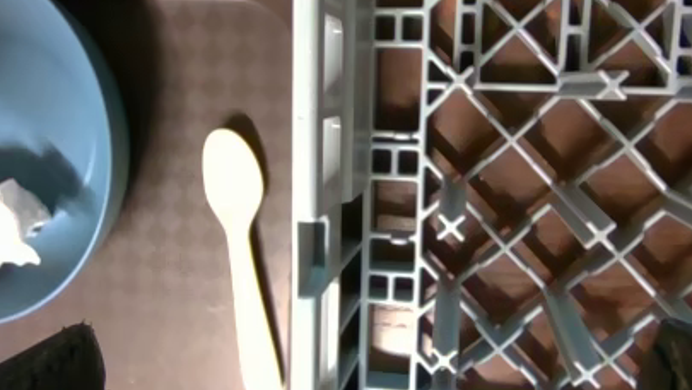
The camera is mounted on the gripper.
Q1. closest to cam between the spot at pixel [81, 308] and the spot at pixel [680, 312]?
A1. the spot at pixel [680, 312]

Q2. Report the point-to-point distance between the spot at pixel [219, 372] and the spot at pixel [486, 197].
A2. 19.0 cm

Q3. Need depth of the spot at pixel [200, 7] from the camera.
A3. 30.3 cm

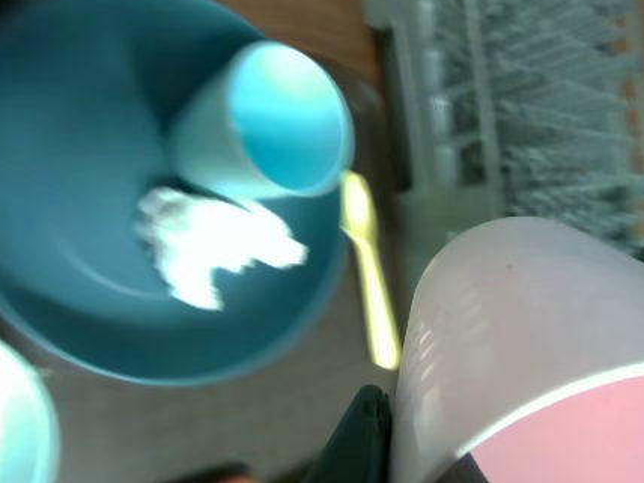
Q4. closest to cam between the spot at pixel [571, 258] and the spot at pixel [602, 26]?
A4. the spot at pixel [571, 258]

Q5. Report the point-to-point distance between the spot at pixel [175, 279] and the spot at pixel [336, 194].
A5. 11.2 cm

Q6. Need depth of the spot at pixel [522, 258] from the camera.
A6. 10.0 cm

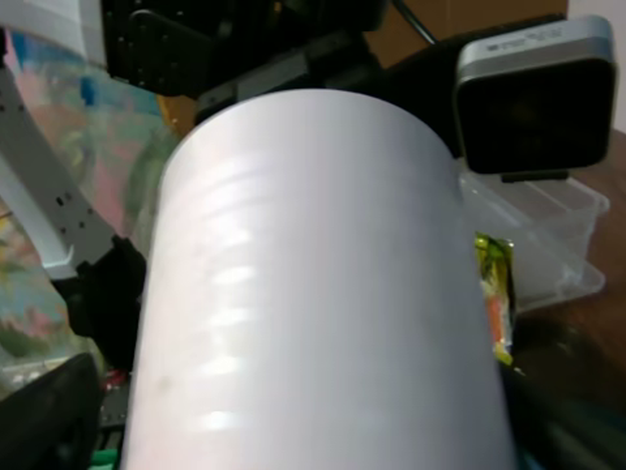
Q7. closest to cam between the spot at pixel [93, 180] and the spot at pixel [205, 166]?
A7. the spot at pixel [205, 166]

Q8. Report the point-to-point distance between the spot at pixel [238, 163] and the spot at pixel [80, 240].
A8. 37.9 cm

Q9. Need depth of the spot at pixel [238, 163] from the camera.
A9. 7.6 cm

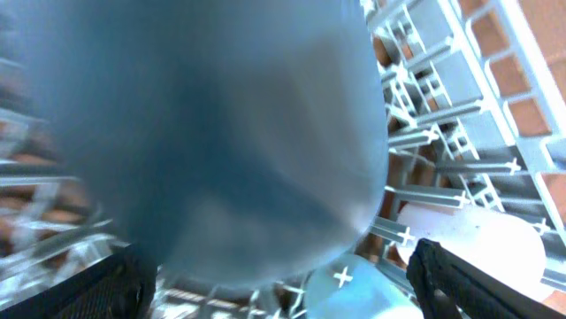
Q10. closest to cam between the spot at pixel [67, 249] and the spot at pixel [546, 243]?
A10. the spot at pixel [67, 249]

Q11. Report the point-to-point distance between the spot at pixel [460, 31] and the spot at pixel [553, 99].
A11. 8.9 cm

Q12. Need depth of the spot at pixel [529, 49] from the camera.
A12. 21.6 cm

